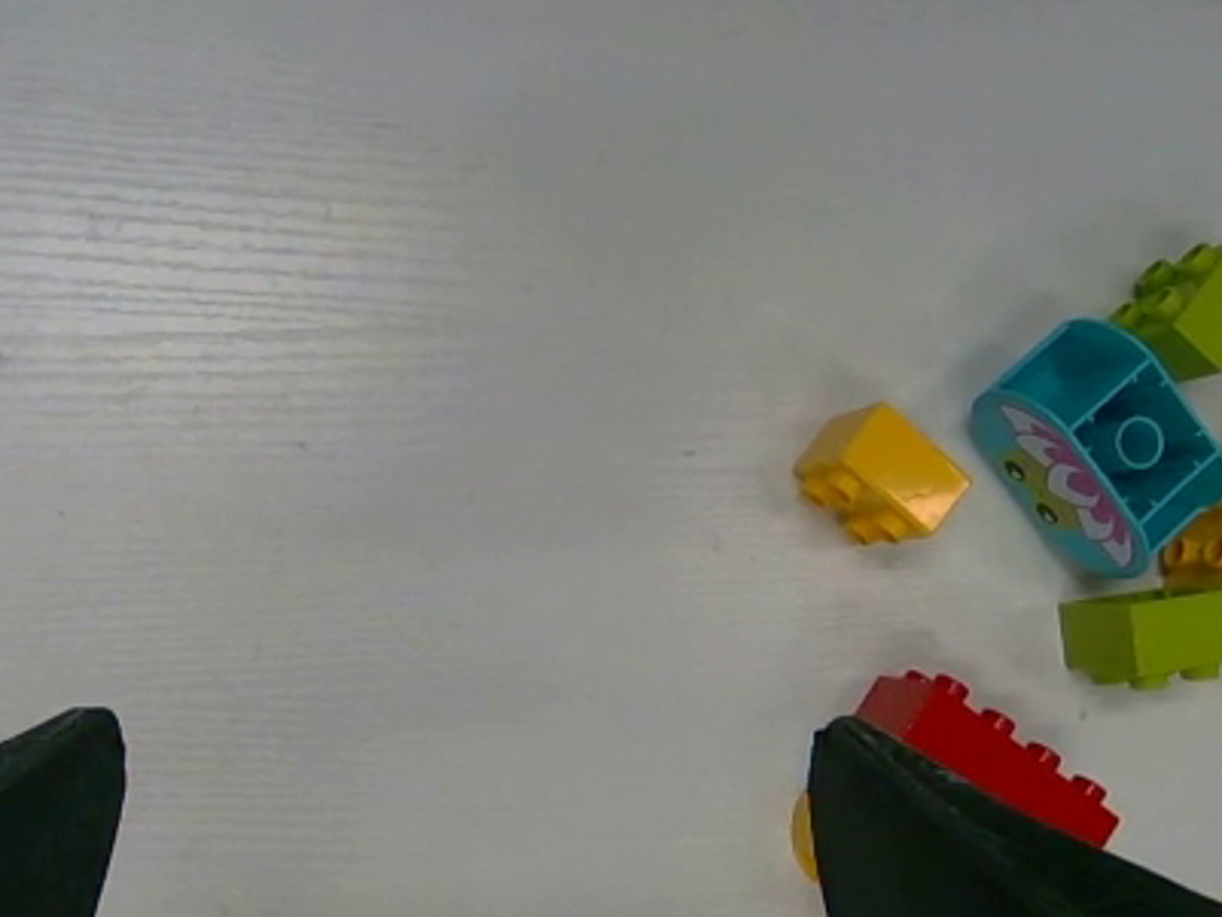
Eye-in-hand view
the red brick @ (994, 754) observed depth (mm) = 298
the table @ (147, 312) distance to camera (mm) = 297
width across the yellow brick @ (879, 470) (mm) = 39
